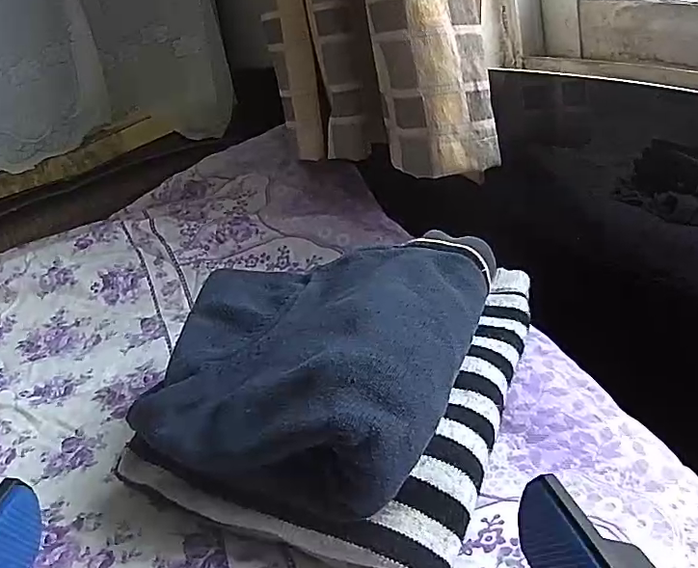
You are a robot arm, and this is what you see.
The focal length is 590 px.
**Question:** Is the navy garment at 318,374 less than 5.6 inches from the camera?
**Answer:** No

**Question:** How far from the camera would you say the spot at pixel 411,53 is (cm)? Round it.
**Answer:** 49 centimetres

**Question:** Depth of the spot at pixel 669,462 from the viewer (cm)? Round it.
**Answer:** 30 centimetres

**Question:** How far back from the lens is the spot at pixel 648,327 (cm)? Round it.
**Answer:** 63 centimetres

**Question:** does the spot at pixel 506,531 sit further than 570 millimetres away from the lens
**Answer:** No

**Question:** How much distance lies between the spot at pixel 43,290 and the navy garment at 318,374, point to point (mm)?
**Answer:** 457 millimetres

